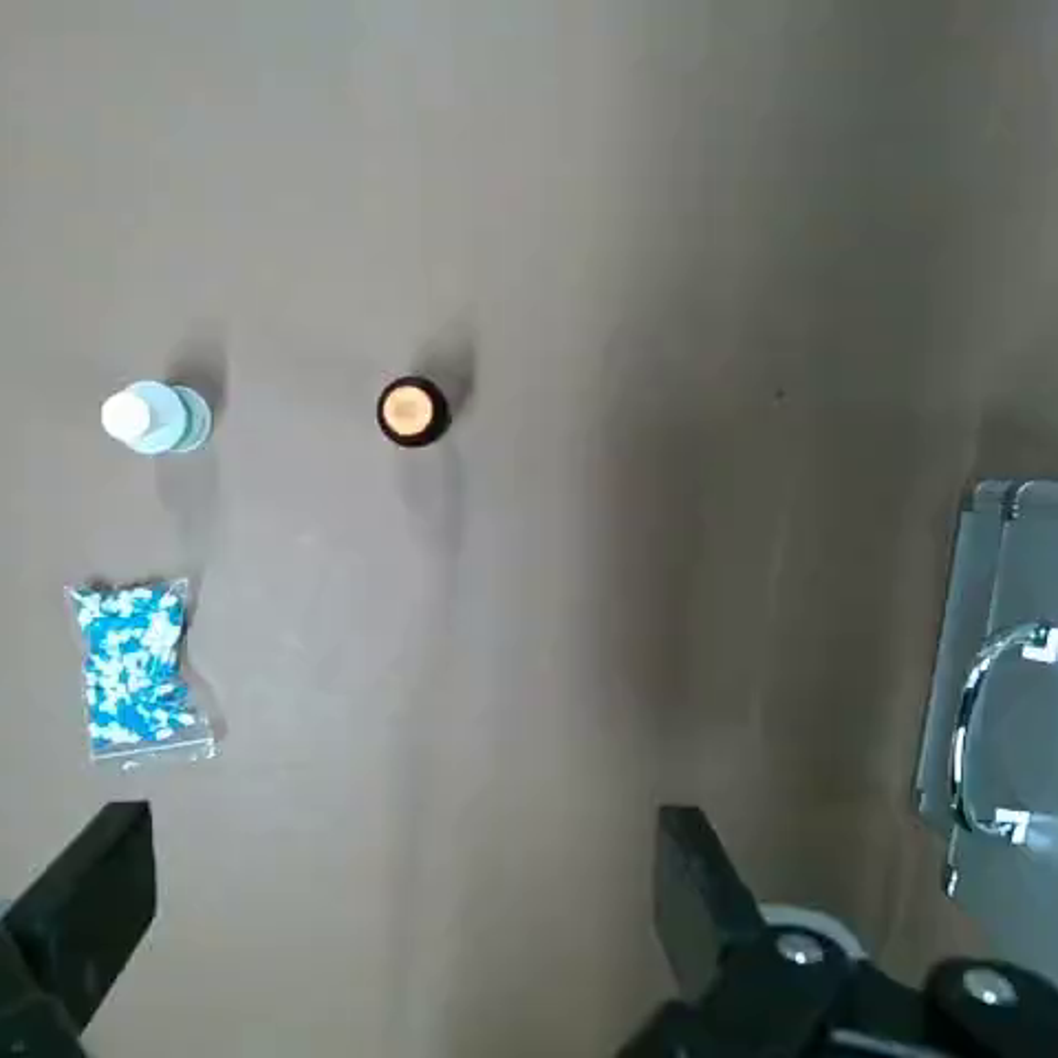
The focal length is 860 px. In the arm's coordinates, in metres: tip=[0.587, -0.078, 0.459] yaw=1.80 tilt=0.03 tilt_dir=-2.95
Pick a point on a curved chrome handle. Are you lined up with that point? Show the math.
Curved chrome handle: pixel (1008, 825)
Spot straight below the gripper: (454, 552)
Gap right in the image ≈ 0.283 m
Gap up in the image ≈ -0.119 m
Image right, in the arm's axes = (cos(yaw), sin(yaw)) = (cos(1.80), sin(1.80)) = (-0.227, 0.974)
Image up, in the arm's axes = (-sin(yaw), cos(yaw)) = (-0.974, -0.227)
Move = gap right × image right + gap up × image up = 0.283 × (-0.227, 0.974) + (-0.119) × (-0.974, -0.227) = (0.052, 0.303) m
Target = tip + move = (0.587, -0.078) + (0.052, 0.303) = (0.639, 0.225) m
Distance to move = √(0.052² + 0.303²) = 0.307 m
Lined up (within 0.02 m)? 0.307 ≥ 0.02, so no
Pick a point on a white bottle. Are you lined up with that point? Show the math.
White bottle: pixel (150, 417)
Spot straight below the gripper: (454, 552)
Gap right in the image ≈ -0.182 m
Gap up in the image ≈ 0.092 m
Image right, in the arm's axes = (cos(yaw), sin(yaw)) = (cos(1.80), sin(1.80)) = (-0.227, 0.974)
Image up, in the arm's axes = (-sin(yaw), cos(yaw)) = (-0.974, -0.227)
Move = gap right × image right + gap up × image up = -0.182 × (-0.227, 0.974) + 0.092 × (-0.974, -0.227) = (-0.048, -0.198) m
Target = tip + move = (0.587, -0.078) + (-0.048, -0.198) = (0.539, -0.276) m
Distance to move = √((-0.048)² + (-0.198)²) = 0.204 m
Lined up (within 0.02 m)? 0.204 ≥ 0.02, so no
